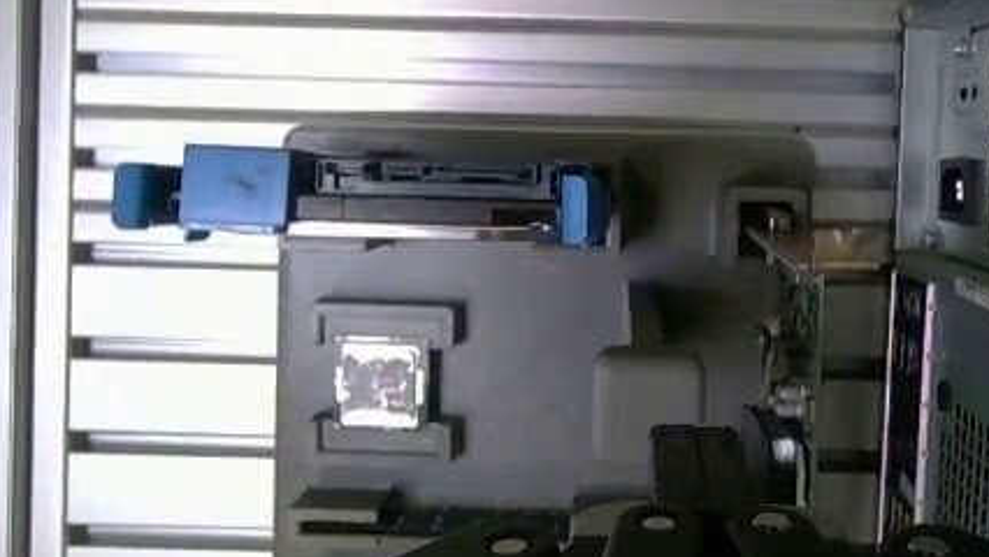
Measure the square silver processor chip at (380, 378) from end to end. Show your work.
Actual size ≈ 3.6 cm
Edge pixels: (380, 337), (380, 428)
Apparent size = 428 − 337 = 91 px
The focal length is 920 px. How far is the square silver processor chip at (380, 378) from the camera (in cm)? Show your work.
Distance = focal length × actual size ÷ apparent size = 920 × 3.6 ÷ 91 = 36.4 cm
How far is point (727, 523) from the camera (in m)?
0.117
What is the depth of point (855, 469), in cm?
38.1
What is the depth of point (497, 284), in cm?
37.1
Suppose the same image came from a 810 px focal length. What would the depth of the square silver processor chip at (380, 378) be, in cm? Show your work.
Distance = focal length × actual size ÷ apparent size = 810 × 3.6 ÷ 91 = 32.0 cm
